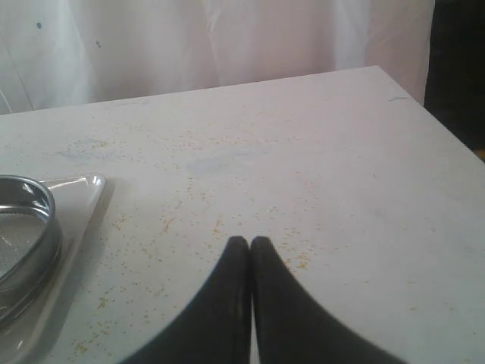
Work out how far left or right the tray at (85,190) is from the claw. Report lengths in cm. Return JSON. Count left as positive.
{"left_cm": 18.7}

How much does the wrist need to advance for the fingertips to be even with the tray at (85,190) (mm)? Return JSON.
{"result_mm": 319}

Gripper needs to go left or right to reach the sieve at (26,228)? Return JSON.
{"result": "left"}

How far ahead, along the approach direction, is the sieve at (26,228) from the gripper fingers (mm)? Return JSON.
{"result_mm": 253}

